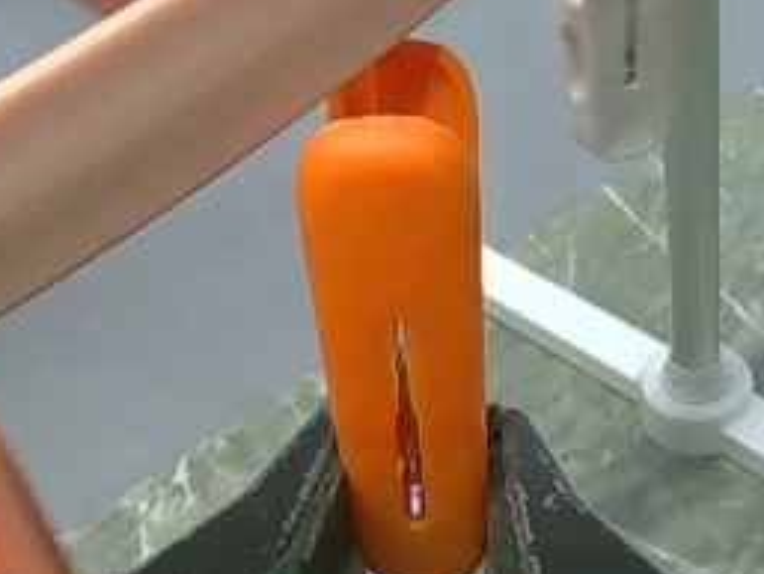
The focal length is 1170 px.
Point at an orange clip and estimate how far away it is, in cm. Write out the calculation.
Location: (393, 171)
Edge pixels: (317, 317), (483, 311)
Span in pixels = √((483 - 317)² + (317 - 311)²) = 166 px
True span ≈ 1.5 cm
Distance from the camera = focal length · true span / span in pixels = 1170 · 1.5 / 166 = 10.6 cm
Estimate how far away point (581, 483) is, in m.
0.585
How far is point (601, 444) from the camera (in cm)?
60.3
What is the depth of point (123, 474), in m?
0.616
